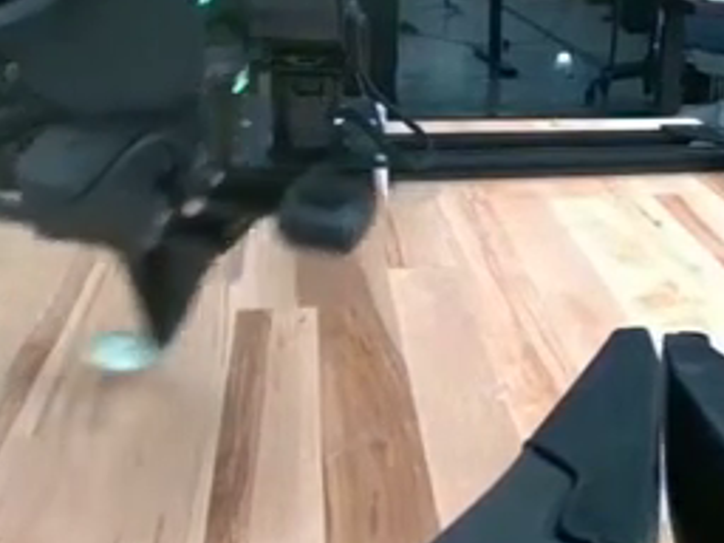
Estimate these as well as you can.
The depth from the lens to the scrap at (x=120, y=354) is 51.6 centimetres.
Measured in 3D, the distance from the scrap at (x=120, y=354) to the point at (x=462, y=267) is 21.0 centimetres.
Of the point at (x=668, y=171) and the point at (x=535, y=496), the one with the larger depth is the point at (x=668, y=171).
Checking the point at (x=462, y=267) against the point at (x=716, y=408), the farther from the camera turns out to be the point at (x=462, y=267).
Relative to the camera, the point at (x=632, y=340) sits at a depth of 9.9 centimetres.
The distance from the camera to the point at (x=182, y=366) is 50.1 centimetres.
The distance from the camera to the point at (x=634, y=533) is 6.0 centimetres.
